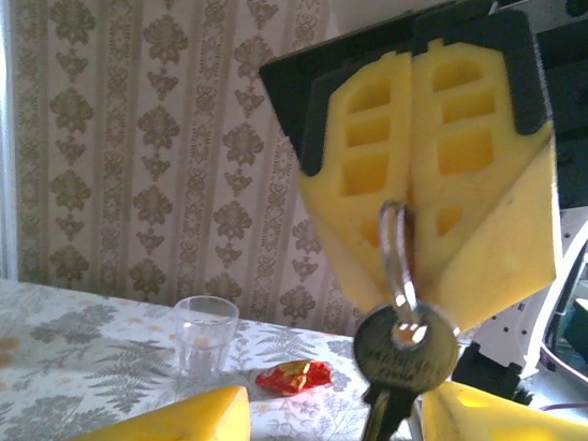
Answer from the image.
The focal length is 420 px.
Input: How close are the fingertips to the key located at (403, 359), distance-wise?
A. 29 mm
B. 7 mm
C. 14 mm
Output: A. 29 mm
